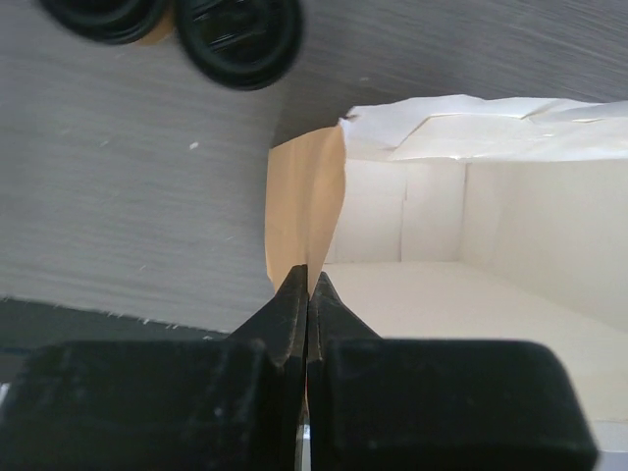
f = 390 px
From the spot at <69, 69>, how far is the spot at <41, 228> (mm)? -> 151 millimeters.
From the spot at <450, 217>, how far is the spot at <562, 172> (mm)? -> 128 millimeters.
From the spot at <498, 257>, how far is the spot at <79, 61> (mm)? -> 428 millimeters.
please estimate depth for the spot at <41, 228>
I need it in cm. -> 36.9 centimeters.
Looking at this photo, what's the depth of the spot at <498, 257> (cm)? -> 37.8 centimeters.
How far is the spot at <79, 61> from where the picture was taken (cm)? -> 33.4 centimeters.
